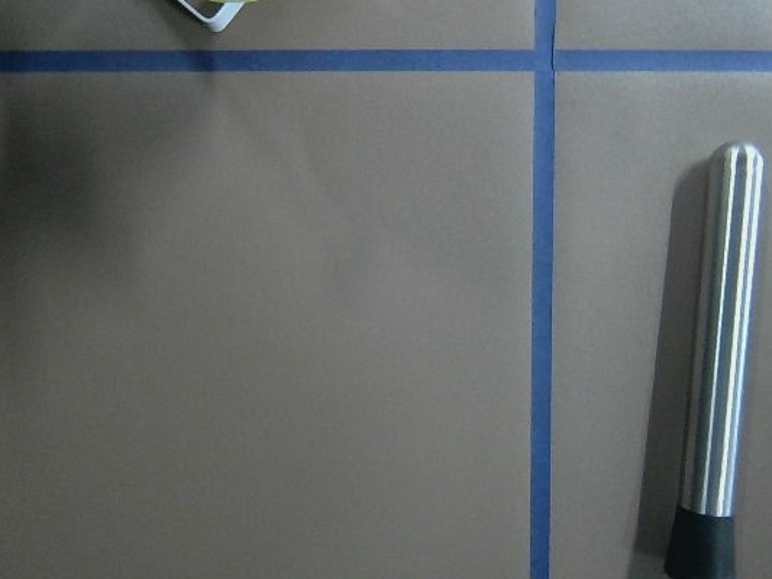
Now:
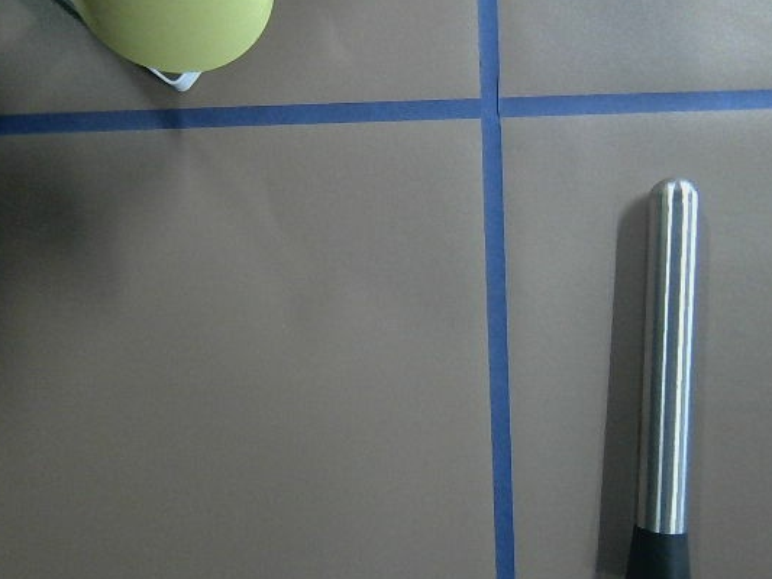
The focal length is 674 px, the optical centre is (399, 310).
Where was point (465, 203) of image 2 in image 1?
[514, 162]
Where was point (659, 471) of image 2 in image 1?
[709, 451]
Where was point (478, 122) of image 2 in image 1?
[531, 75]
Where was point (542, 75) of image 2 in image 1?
[601, 28]
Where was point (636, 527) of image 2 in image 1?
[680, 508]
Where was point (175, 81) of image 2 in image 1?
[211, 19]
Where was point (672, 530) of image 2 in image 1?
[719, 512]
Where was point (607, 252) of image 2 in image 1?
[662, 219]
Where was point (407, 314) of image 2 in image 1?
[448, 279]
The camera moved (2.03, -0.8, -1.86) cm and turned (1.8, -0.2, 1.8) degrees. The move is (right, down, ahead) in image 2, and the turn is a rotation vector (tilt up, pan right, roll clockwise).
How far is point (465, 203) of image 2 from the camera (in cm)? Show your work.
In image 1: (514, 162)
Lens distortion: small
Without the rotation = (514, 162) rotated by (-1.8, 0.2, -1.8) degrees = (511, 180)
Parallax in x = 511 − 465 = 46 px
Pixels from centre = 511 − 399 = 112 px
Depth = (focal length × move right − pixels from centre × move ahead) ÷ parallax = (674 × 2.03 − 112 × (-1.86)) ÷ 46 = (1368.22 − (-208.32)) ÷ 46 = 1576.54 ÷ 46 = 34.3 cm
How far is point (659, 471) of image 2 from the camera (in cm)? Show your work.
In image 1: (709, 451)
Lens distortion: small
Without the rotation = (709, 451) rotated by (-1.8, 0.2, -1.8) degrees = (719, 464)
Parallax in x = 719 − 659 = 60 px
Pixels from centre = 719 − 399 = 320 px
Depth = (focal length × move right − pixels from centre × move ahead) ÷ parallax = (674 × 2.03 − 320 × (-1.86)) ÷ 60 = (1368.22 − (-595.2)) ÷ 60 = 1963.42 ÷ 60 = 32.7 cm
